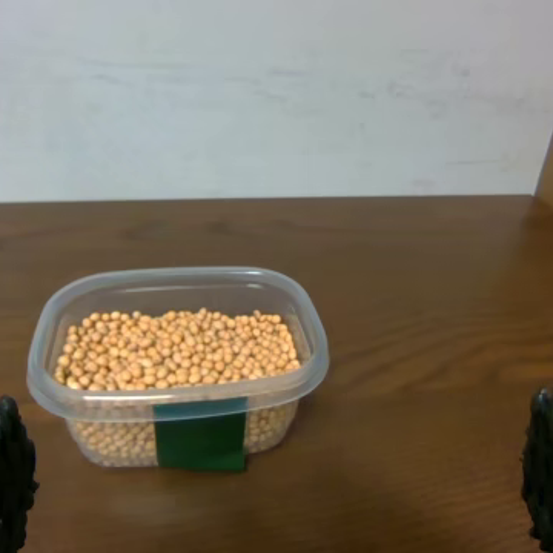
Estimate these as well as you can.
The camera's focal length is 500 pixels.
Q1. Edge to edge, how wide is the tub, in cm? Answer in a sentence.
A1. My estimate is 14.9 cm.

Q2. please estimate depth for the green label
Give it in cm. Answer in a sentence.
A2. That's 25.6 cm.

